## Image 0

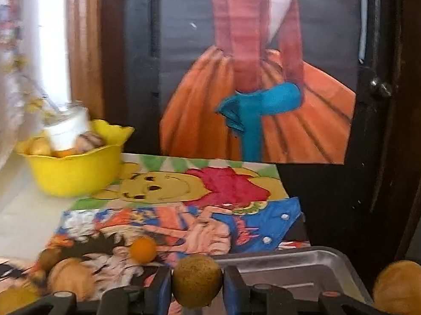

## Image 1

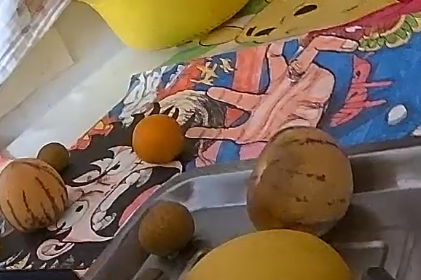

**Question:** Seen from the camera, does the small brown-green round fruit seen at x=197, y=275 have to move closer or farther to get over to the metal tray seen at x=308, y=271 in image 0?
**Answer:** farther

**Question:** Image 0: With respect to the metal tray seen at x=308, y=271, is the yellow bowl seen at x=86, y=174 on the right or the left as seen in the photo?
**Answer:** left

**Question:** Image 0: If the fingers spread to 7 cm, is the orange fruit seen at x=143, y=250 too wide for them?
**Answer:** no

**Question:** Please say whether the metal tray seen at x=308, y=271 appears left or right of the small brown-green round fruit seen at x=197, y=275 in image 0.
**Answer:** right

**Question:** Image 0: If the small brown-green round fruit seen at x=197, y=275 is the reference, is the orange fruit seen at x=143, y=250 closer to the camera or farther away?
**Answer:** farther

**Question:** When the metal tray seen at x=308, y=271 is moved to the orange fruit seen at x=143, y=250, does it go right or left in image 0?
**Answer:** left

